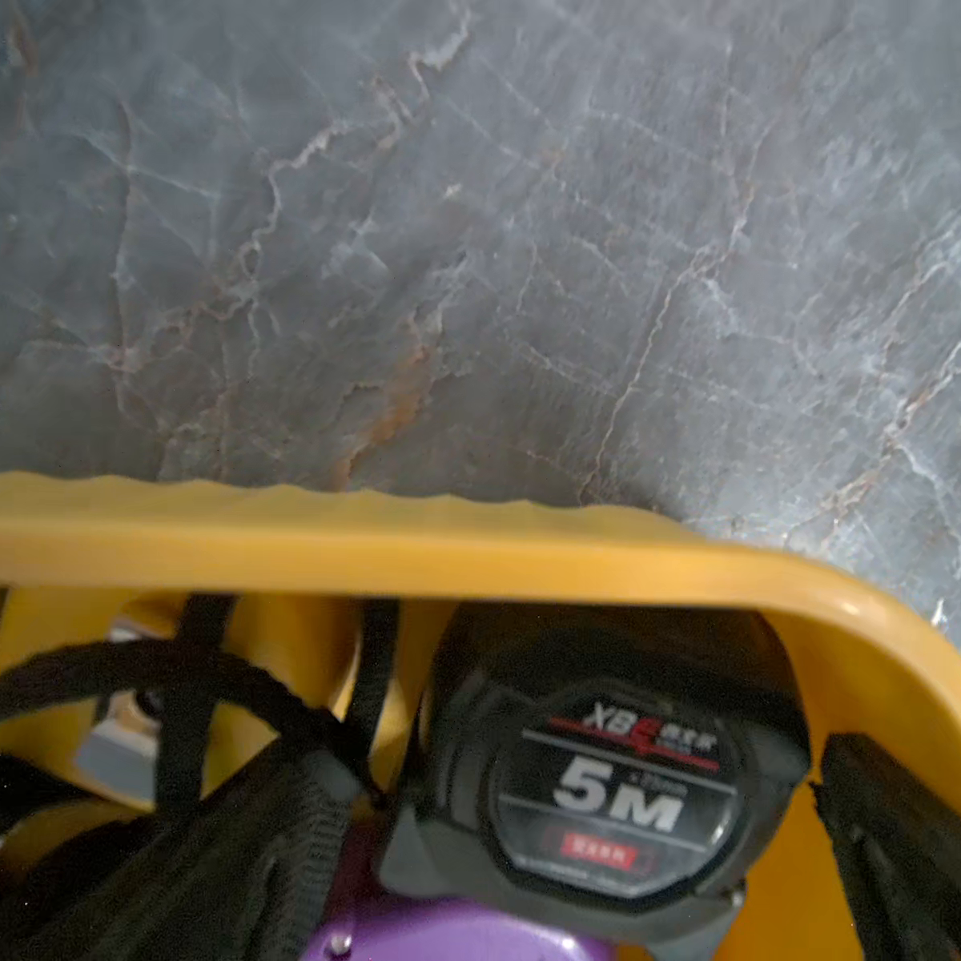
Question: Along the viewing direction, how far away is the black tape measure at pixel (608, 765)? Use centimeters.
Answer: About 8.1 centimeters.

Question: How far must the end effector travel sideways and vertically to aim directly at the black tape measure at pixel (608, 765)? Use centimeters.
Answer: Right by 0.8 centimeters / up by 1.4 centimeters.

